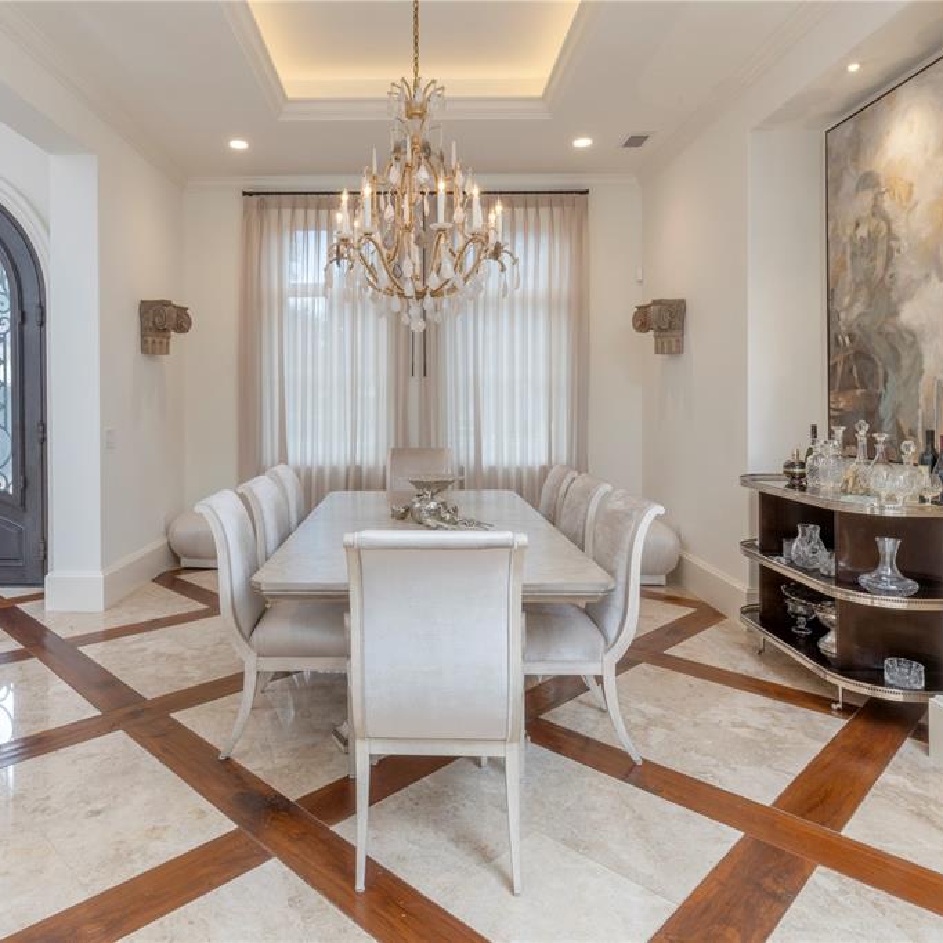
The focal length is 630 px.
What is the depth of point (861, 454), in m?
2.873
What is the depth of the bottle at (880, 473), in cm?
276.0
